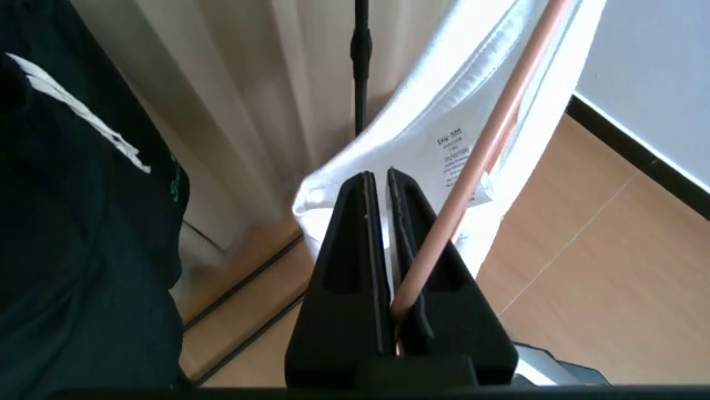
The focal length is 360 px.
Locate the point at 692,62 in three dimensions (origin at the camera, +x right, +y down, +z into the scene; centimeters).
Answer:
(101.2, -40.6, 106.1)

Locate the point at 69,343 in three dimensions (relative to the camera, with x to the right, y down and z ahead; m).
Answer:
(-0.265, 0.135, 0.334)

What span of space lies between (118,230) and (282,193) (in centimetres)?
81.7

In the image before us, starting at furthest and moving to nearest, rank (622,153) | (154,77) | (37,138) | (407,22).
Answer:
(622,153), (407,22), (154,77), (37,138)

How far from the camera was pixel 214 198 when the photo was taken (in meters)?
0.996

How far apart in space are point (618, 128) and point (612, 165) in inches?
5.51

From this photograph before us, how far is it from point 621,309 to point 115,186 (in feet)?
4.654

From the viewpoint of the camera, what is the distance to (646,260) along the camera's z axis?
122.0 cm

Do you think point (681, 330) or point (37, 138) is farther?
point (681, 330)

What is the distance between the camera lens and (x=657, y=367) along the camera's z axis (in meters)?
1.081

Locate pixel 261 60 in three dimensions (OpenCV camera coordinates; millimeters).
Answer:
(-183, -282, 725)

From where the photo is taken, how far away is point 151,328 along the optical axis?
448mm

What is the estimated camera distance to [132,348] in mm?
413

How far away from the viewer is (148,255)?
18.74 inches

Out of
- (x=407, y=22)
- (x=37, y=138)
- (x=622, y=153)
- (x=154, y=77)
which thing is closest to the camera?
(x=37, y=138)

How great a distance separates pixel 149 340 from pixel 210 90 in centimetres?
46.0

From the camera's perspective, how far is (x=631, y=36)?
1.138 metres

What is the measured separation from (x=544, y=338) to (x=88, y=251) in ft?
4.022

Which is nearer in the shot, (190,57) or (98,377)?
(98,377)

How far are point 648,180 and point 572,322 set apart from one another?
0.660 meters

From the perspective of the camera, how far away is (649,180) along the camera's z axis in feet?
4.430

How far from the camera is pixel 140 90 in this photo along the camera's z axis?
1.929ft
